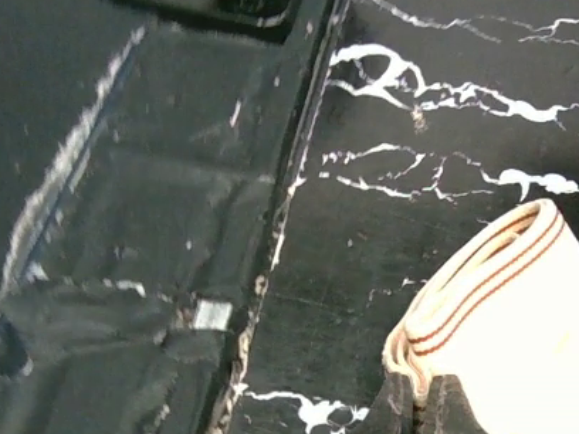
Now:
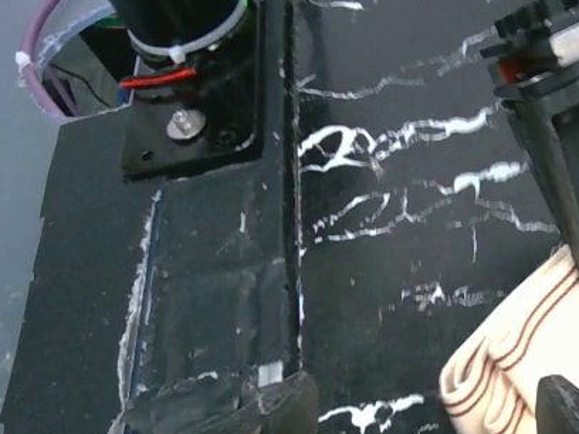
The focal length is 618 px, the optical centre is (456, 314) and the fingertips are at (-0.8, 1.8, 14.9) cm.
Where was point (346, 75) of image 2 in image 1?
out of view
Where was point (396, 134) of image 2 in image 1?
[453, 88]
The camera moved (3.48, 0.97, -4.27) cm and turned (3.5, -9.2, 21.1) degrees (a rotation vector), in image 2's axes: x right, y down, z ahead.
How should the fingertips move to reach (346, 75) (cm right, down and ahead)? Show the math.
In image 1: out of view, so can't triangulate
Depth by eye ~ 30.9 cm
Right of the camera = (x - centre x) * depth / focal length = (346 - 456) * 30.9 / 618 = -5.5 cm
Down from the camera = (y - centre y) * depth / focal length = (75 - 314) * 30.9 / 618 = -11.9 cm
Offset = (right, down, depth) - fingertips = (-5.5, -11.9, 30.9) - (-0.8, 1.8, 14.9) = (-4.7, -13.7, 16.0) cm
Would the fingertips close on that exact spot? no
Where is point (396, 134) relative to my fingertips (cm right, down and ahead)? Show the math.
In image 1: (453, 88)
Lens distortion: small
Without the rotation = (453, 88) rotated by (-3.5, 9.2, -21.1) degrees = (476, 127)
Disparity in x = 476 - 396 = 80 px
Pixels from centre = 476 - 456 = 20 px
Depth = (focal length * move right - pixels from centre * move ahead) / disparity = (618 * 3.48 - 20 * (-4.27)) / 80 = (2150.64 - (-85.4)) / 80 = 2236.04 / 80 = 28.0 cm
Right of the camera = (x - centre x) * depth / focal length = (396 - 456) * 28.0 / 618 = -2.7 cm
Down from the camera = (y - centre y) * depth / focal length = (134 - 314) * 28.0 / 618 = -8.2 cm
Offset = (right, down, depth) - fingertips = (-2.7, -8.2, 28.0) - (-0.8, 1.8, 14.9) = (-1.9, -10.0, 13.1) cm
Would the fingertips close on that exact spot? no
